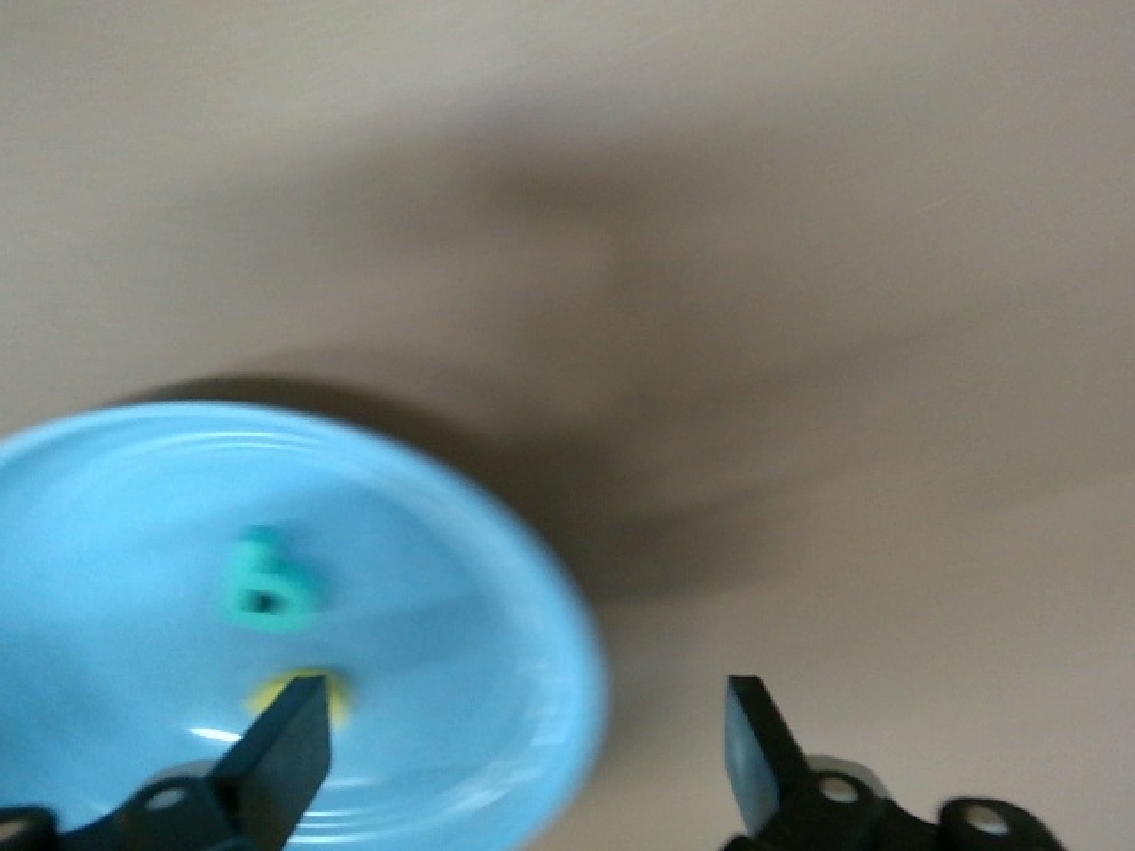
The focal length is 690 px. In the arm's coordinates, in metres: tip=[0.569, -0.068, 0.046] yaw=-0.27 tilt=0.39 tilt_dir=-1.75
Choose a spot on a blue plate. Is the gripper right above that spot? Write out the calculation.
Blue plate: at (515, 587)
Spot straight below the gripper: (531, 594)
Error right in the picture ≈ -0.004 m
Error up in the picture ≈ 0.000 m
Picture right, in the arm's axes = (cos(yaw), sin(yaw)) = (cos(-0.27), sin(-0.27)) = (0.964, -0.267)
Picture up, in the arm's axes = (-sin(yaw), cos(yaw)) = (0.267, 0.964)
Move = error right × picture right + error up × picture up = -0.004 × (0.964, -0.267) + 0.000 × (0.267, 0.964) = (-0.004, 0.001) m
Goal = tip + move = (0.569, -0.068) + (-0.004, 0.001) = (0.565, -0.067) m
Length of the move = √((-0.004)² + 0.001²) = 0.004 m
Lined up (within 0.02 m)? 0.004 < 0.02, so yes
